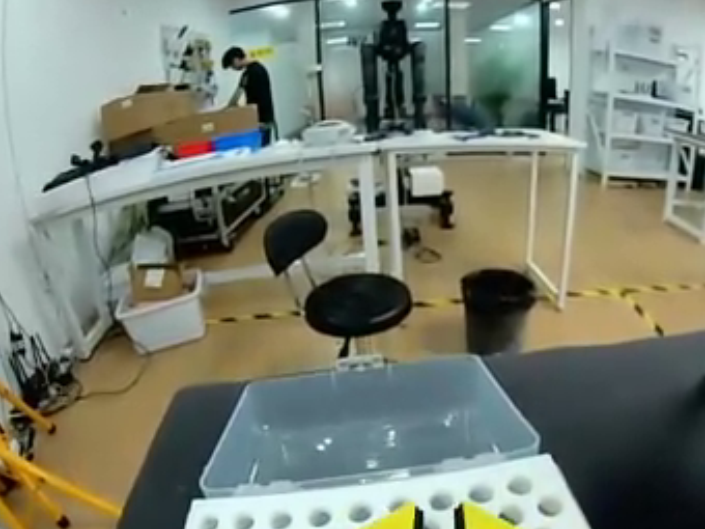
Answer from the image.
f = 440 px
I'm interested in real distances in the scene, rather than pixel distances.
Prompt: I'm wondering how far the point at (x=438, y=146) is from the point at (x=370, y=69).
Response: 1.59 meters

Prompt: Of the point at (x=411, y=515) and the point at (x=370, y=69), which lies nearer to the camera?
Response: the point at (x=411, y=515)

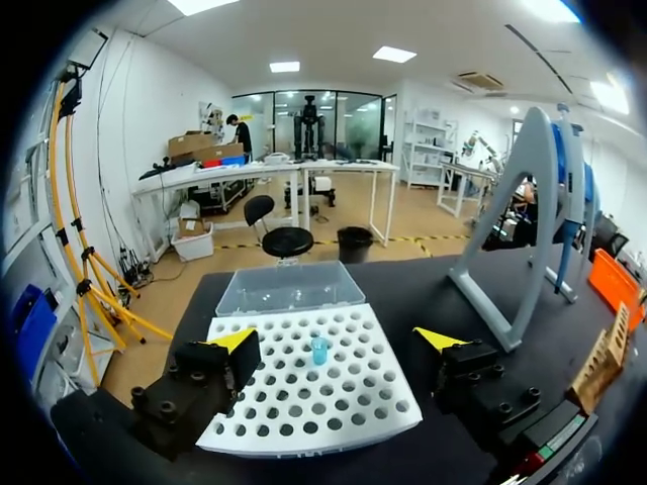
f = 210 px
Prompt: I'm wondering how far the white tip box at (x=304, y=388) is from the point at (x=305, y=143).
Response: 3.02 meters

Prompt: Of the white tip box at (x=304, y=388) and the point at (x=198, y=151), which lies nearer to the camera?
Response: the white tip box at (x=304, y=388)

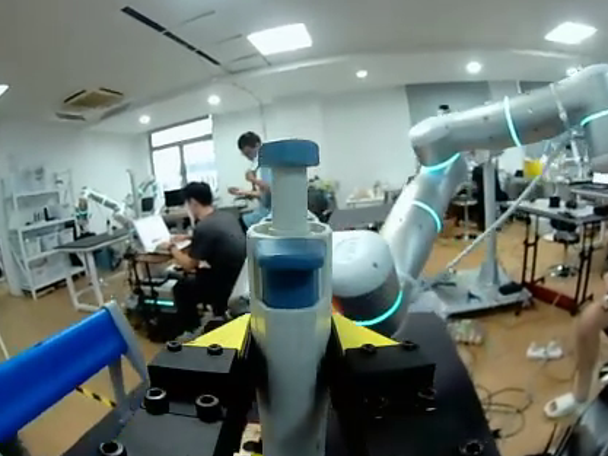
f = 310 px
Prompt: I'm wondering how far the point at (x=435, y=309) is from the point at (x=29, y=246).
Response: 4.73 meters

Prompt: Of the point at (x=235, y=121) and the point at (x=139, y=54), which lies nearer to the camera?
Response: the point at (x=139, y=54)

